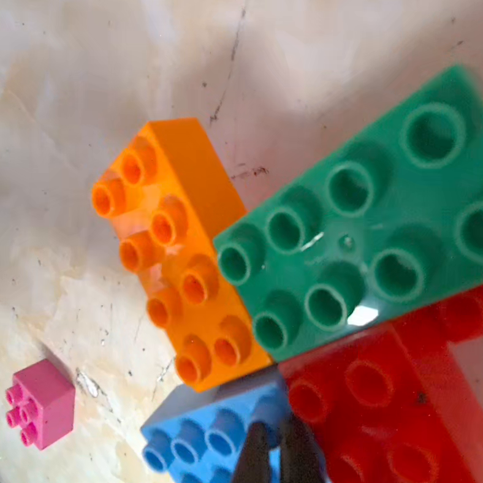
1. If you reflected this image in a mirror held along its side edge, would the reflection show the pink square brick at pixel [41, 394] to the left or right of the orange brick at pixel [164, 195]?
right
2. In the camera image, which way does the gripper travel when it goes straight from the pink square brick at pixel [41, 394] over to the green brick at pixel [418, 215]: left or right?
right
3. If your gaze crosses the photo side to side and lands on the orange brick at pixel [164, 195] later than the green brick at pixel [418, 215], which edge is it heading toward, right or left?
left
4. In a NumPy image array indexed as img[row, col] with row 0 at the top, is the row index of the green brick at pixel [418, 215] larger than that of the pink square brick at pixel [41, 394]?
no
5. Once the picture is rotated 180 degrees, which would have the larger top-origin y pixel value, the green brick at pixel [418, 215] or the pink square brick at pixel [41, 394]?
the green brick
